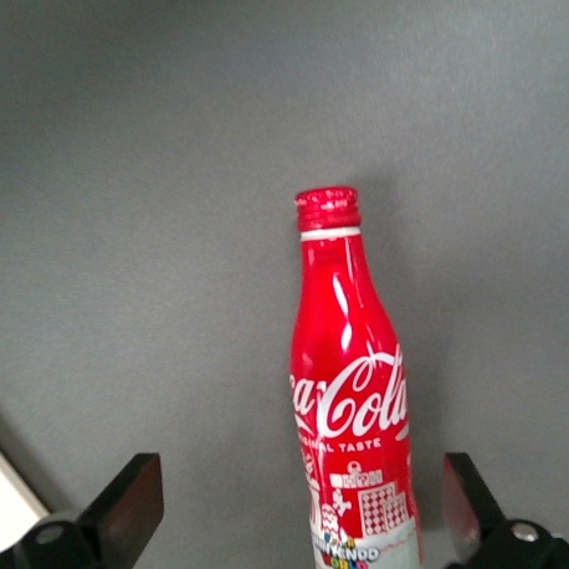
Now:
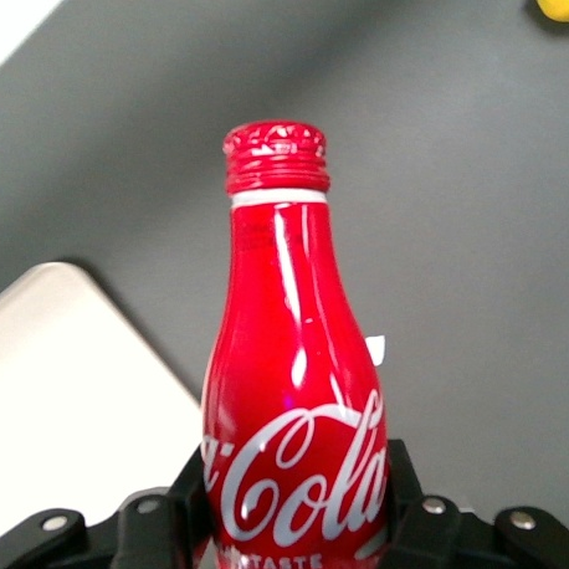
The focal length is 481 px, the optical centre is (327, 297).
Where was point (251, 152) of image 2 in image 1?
moved
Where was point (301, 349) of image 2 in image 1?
moved
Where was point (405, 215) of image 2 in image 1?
[459, 189]
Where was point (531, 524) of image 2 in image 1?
on the gripper
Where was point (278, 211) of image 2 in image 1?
moved
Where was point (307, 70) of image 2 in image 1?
out of view
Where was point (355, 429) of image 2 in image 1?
moved
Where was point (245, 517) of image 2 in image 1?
moved
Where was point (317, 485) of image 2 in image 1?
moved
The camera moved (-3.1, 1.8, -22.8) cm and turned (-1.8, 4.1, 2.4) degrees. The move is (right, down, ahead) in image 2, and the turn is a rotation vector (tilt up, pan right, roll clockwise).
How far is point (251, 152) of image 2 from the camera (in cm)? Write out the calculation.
Same point in image 1: it moved, so can't triangulate
Depth ~ 11.5 cm
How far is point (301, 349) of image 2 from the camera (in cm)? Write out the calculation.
Same point in image 1: it moved, so can't triangulate
Depth ~ 10.7 cm
